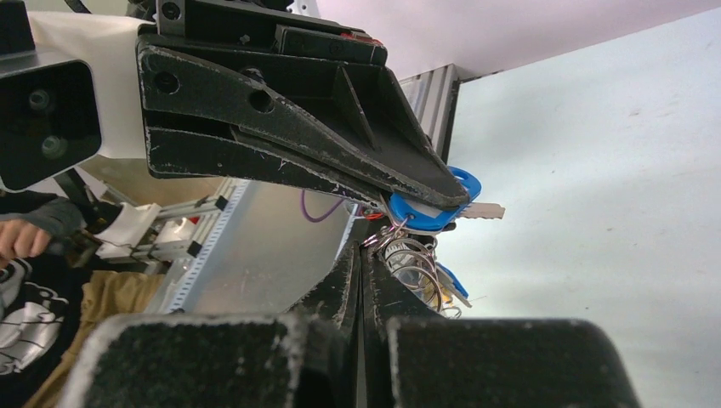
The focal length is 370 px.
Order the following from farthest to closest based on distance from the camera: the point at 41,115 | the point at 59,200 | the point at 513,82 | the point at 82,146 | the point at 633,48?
1. the point at 59,200
2. the point at 513,82
3. the point at 633,48
4. the point at 82,146
5. the point at 41,115

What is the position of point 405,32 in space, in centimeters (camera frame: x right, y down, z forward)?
(8.2, -33.3, 70.1)

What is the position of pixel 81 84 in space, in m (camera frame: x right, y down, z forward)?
(-0.108, -0.046, 0.139)

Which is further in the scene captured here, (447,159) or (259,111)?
(447,159)

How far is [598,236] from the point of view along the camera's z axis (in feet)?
1.228

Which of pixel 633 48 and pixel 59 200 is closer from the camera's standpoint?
pixel 633 48

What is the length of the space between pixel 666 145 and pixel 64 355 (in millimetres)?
1136

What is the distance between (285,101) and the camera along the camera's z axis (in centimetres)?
12.8

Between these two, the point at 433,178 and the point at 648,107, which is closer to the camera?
the point at 433,178

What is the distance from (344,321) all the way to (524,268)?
0.372m

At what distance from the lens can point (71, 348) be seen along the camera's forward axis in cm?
80.9

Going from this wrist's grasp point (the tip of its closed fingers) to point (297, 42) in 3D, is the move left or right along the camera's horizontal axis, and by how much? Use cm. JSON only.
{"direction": "left", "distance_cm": 2.6}

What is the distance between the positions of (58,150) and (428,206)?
14.3 cm

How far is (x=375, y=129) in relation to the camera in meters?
0.149

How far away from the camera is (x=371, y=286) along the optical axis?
94mm

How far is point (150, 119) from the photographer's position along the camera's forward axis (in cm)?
13.4

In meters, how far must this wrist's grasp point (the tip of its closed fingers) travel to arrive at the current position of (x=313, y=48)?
0.084

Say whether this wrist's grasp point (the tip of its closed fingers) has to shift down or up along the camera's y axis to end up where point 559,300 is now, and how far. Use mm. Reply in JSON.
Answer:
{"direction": "down", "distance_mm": 76}

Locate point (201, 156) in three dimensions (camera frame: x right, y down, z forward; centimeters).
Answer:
(-6.4, -1.9, 14.3)

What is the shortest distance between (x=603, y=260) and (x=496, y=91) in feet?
1.133

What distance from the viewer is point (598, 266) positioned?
14.08 inches

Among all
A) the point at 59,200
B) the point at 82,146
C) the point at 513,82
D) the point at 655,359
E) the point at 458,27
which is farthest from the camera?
the point at 59,200

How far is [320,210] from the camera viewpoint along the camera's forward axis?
0.649 m

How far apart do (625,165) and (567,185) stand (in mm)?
62

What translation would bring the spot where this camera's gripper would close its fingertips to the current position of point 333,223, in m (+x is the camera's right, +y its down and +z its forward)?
(-0.049, 0.012, 0.456)

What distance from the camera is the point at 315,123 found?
128 mm

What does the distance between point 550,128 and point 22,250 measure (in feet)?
2.983
